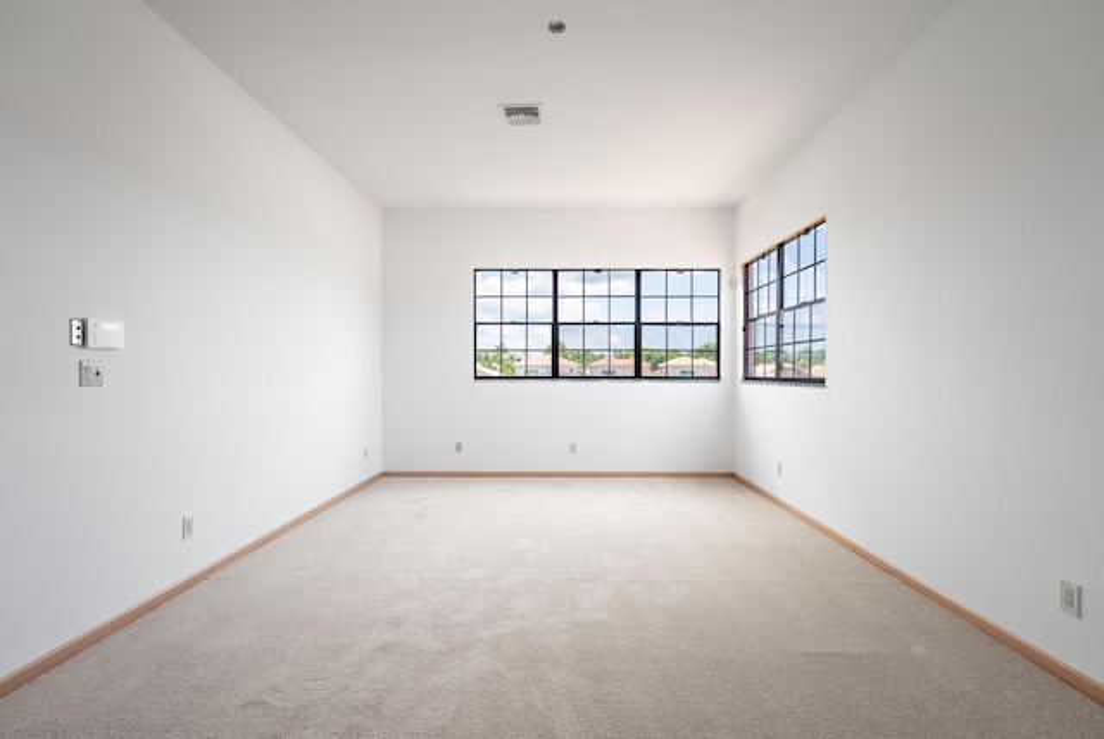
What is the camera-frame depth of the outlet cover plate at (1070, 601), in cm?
216.6
